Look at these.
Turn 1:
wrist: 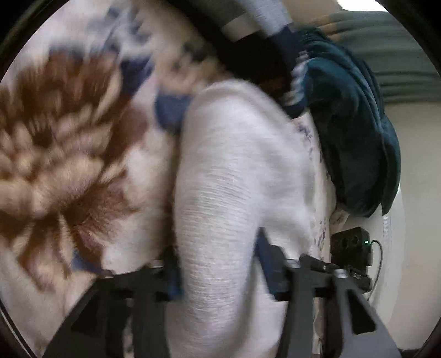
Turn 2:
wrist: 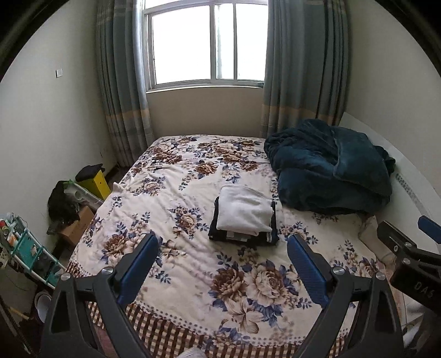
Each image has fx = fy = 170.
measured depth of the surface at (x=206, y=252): 76.6cm
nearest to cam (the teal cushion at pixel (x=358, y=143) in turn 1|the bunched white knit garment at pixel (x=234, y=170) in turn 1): the bunched white knit garment
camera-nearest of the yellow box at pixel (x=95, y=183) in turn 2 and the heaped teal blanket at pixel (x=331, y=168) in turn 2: the heaped teal blanket
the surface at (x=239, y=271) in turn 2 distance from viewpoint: 69.2cm
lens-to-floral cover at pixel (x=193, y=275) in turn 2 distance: 66.7cm
